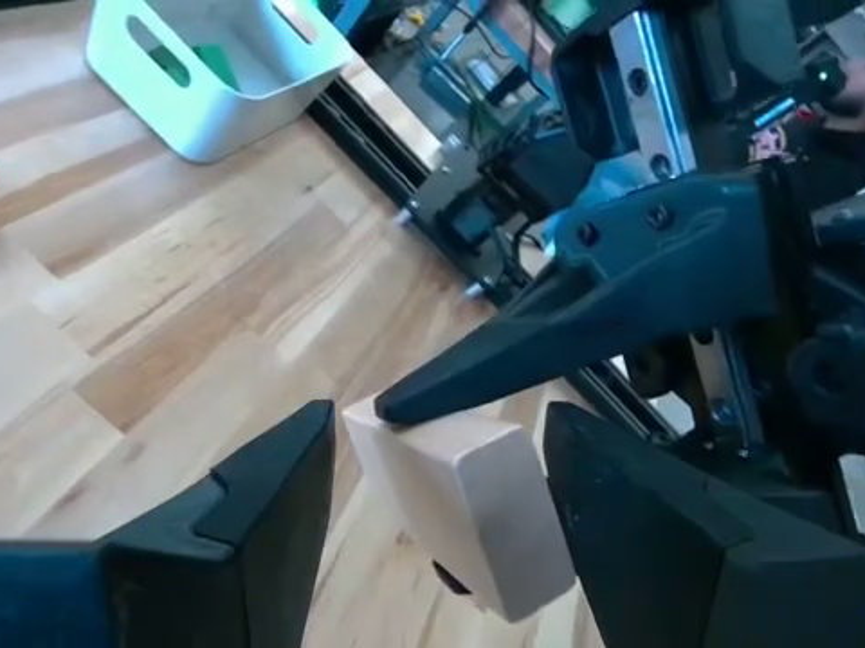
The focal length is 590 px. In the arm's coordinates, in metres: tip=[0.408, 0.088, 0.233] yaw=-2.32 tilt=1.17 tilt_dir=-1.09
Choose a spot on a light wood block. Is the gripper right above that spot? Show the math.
Light wood block: at (474, 495)
Where the gripper would land: (450, 431)
Gap right in the image: about -0.004 m
Gap up in the image: about -0.018 m
Image right, in the arm's axes = (cos(yaw), sin(yaw)) = (cos(-2.32), sin(-2.32)) = (-0.681, -0.732)
Image up, in the arm's axes = (-sin(yaw), cos(yaw)) = (0.732, -0.681)
Move = gap right * image right + gap up * image up = -0.004 * (-0.681, -0.732) + (-0.018) * (0.732, -0.681) = (-0.010, 0.015) m
New position = tip + move = (0.408, 0.088) + (-0.010, 0.015) = (0.398, 0.103) m
Distance to move = sqrt((-0.010)^2 + 0.015^2) = 0.018 m
Lined up (within 0.02 m)? 0.018 < 0.02, so yes
